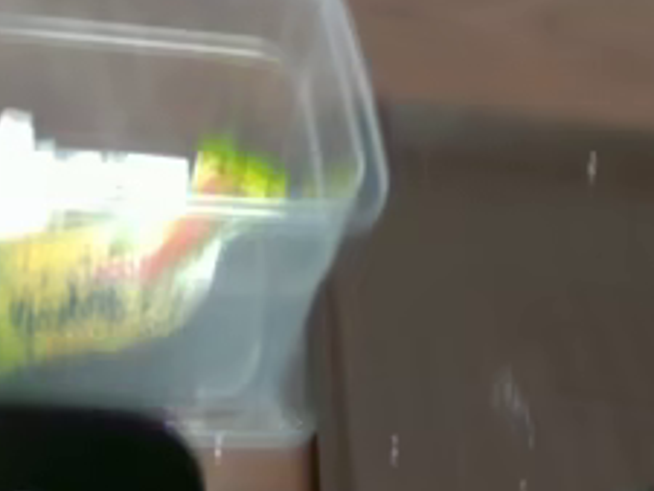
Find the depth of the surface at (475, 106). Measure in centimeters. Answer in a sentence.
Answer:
I'd estimate 48.5 centimeters.
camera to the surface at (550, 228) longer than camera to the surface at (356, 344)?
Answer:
Yes.
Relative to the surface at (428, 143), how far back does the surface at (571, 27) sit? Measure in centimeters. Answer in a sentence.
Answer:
Depth difference is 11.7 centimeters.
